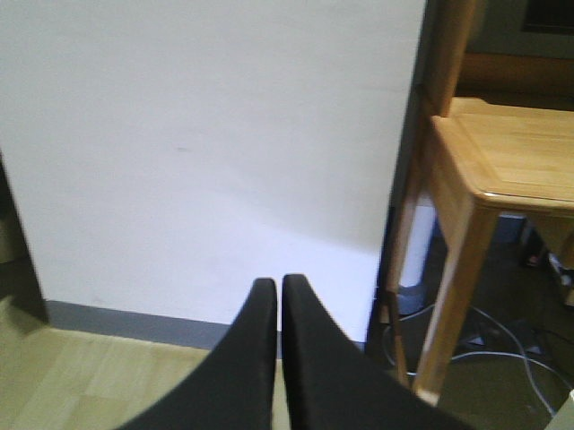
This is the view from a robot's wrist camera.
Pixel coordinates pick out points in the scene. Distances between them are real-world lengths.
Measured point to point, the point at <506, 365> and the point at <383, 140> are 87 cm apart.
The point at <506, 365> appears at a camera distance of 132 cm.
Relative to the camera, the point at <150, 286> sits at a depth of 100 cm.
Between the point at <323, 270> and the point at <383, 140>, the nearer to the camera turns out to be the point at <383, 140>.
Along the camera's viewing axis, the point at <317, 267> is 111 cm out.
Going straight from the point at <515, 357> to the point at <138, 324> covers 110 cm.
